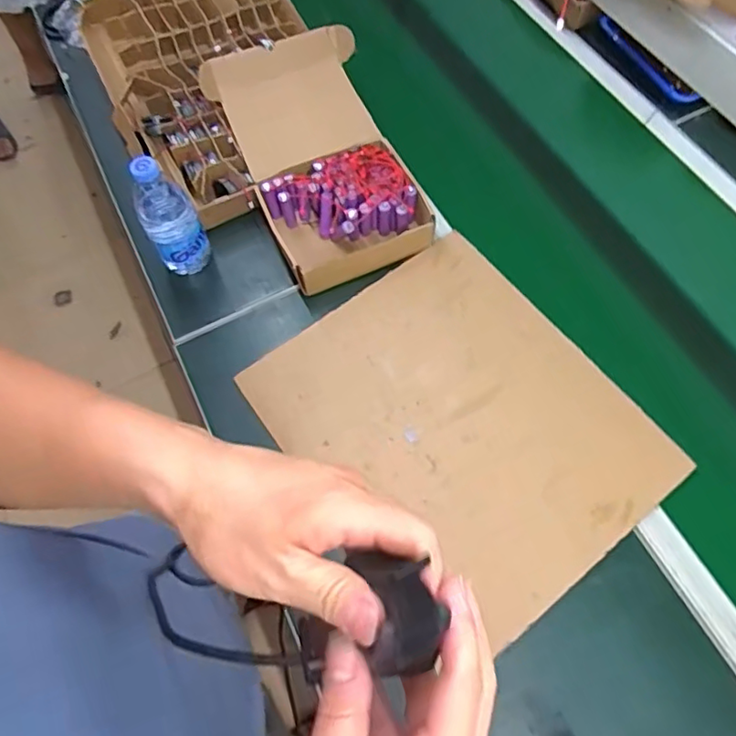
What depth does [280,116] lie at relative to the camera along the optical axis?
3.093ft

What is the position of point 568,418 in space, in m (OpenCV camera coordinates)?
(0.261, 0.063, 0.771)

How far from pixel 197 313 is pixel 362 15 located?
108.8cm

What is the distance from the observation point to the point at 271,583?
27.9 centimetres

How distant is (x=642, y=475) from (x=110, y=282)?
171.2 cm

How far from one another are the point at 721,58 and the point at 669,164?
93.7 centimetres

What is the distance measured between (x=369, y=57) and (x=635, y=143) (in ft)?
2.627

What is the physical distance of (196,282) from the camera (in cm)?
87.5

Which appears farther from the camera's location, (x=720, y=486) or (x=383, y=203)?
(x=720, y=486)

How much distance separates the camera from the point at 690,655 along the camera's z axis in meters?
0.679

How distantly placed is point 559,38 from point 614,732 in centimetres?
118.1

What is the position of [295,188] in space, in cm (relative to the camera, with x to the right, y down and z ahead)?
(-10.5, -26.2, 83.8)

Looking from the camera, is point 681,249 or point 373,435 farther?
point 681,249

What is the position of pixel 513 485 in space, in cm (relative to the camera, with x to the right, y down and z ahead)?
(17.9, 14.0, 73.3)

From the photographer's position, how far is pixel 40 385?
0.327m

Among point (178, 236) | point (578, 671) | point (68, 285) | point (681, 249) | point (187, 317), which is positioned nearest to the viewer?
point (578, 671)

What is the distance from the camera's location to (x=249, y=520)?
0.278 m

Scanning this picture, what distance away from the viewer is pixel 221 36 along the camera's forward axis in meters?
0.952

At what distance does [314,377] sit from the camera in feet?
2.622

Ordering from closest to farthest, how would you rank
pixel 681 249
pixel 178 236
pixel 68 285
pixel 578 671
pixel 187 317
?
pixel 578 671
pixel 178 236
pixel 187 317
pixel 681 249
pixel 68 285

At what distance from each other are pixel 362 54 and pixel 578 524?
1448 millimetres

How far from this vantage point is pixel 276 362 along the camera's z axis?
0.807 m

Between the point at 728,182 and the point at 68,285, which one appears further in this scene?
the point at 68,285
